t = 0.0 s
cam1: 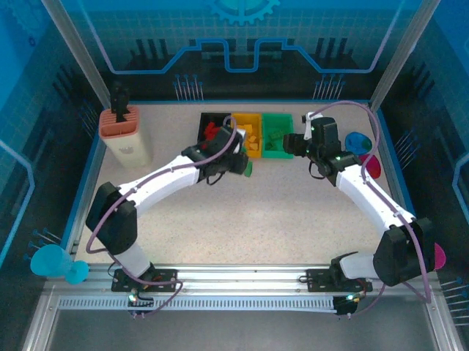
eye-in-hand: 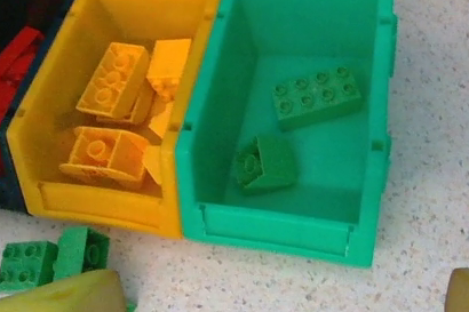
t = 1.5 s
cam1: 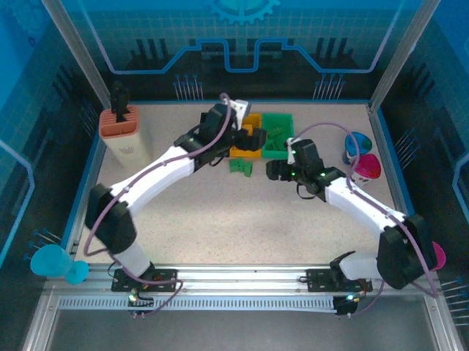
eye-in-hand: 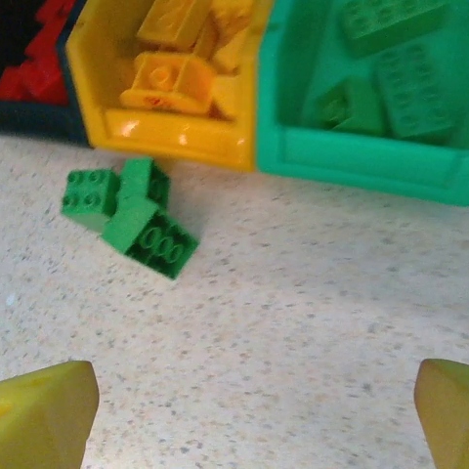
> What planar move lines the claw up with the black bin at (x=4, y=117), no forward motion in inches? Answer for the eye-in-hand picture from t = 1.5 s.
7.4 inches left and 1.1 inches up to line up with the black bin at (x=4, y=117).
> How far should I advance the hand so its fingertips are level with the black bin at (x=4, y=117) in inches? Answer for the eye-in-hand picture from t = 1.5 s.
Estimated 8.9 inches.
